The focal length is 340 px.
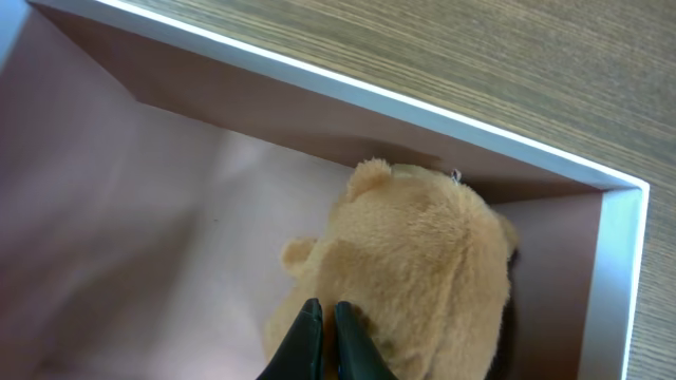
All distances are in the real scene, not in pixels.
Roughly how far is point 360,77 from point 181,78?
101mm

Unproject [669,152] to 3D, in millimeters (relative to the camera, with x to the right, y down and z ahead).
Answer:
(211, -23, 215)

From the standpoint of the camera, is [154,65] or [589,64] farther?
[589,64]

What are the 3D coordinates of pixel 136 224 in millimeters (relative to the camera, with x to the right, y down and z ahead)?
(-95, 17, 164)

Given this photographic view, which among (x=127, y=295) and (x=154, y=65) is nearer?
(x=154, y=65)

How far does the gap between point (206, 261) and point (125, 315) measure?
0.043m

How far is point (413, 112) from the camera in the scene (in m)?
0.099

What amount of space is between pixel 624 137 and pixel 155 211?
10.81 inches

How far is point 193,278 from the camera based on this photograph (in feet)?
0.540

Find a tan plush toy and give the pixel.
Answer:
(433, 265)

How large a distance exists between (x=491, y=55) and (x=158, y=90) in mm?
183

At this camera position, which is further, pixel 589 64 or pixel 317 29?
pixel 589 64

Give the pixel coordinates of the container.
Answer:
[444, 109]

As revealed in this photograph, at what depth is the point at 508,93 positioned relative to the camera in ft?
0.665

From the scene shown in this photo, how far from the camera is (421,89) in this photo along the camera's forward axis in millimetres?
195

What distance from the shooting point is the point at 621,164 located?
0.209 metres

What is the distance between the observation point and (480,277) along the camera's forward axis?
4.09 inches

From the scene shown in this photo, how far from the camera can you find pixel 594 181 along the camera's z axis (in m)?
0.108

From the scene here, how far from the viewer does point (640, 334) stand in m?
0.197
